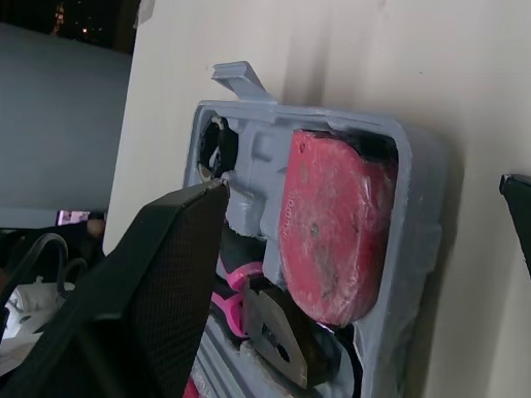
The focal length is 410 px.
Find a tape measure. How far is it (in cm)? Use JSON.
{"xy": [331, 232], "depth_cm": 11.8}
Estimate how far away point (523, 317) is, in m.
0.091
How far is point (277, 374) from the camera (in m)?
0.156
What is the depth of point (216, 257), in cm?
9.0
